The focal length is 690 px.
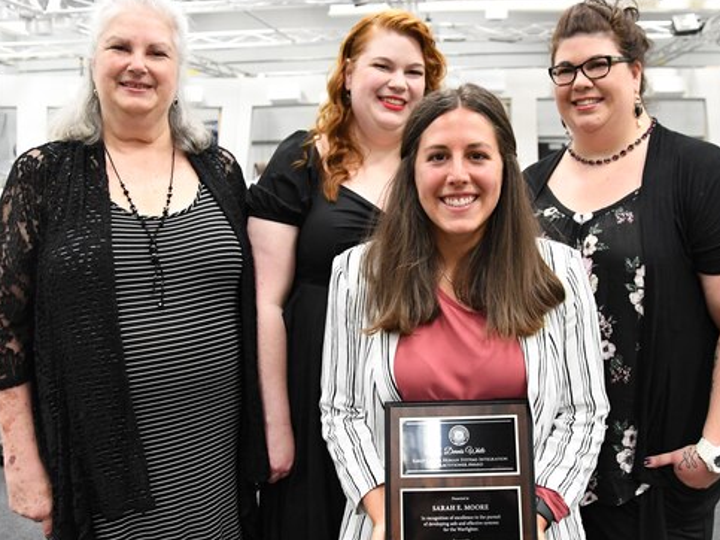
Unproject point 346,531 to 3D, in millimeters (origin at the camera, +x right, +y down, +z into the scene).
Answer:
(-26, 522, 1378)

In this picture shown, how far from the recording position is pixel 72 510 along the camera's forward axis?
1561mm

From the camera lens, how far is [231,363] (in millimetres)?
1657

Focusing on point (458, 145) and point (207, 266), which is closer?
point (458, 145)

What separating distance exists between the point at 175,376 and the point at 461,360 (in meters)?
0.67

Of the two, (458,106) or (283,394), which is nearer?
(458,106)

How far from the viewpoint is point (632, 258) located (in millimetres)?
1412

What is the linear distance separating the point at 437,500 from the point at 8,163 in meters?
9.35

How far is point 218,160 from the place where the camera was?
5.77 feet

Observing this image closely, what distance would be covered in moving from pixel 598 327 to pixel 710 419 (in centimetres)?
35

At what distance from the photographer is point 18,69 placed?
12.9 m

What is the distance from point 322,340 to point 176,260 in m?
0.38

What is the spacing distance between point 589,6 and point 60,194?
123 centimetres

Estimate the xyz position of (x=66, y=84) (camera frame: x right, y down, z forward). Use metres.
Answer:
(-2.73, -1.74, 6.67)

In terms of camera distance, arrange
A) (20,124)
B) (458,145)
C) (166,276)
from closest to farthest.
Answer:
(458,145) < (166,276) < (20,124)

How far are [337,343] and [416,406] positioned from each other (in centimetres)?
27

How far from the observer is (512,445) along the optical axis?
114cm

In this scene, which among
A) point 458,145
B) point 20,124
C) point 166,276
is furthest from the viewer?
point 20,124

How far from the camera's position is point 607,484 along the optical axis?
1.44 metres

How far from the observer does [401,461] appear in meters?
1.15

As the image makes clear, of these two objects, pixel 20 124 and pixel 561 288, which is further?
pixel 20 124

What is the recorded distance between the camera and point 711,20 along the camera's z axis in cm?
700

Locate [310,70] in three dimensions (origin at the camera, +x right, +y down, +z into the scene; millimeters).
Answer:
(-806, -3311, 11531)
